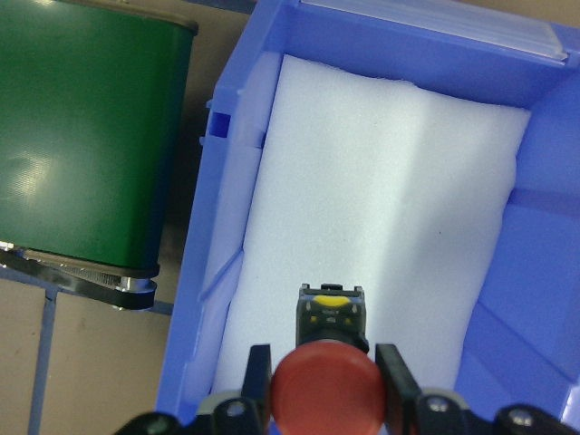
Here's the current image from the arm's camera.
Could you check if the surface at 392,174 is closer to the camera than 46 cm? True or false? True
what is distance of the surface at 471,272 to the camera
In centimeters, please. ~30 cm
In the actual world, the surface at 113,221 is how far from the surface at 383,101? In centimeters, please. ~19 cm
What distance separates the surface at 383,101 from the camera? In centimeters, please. ~28 cm
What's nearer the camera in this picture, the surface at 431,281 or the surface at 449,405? The surface at 449,405
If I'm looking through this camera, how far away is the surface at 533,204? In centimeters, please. ~26 cm
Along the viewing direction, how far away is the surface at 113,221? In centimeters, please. ~26 cm
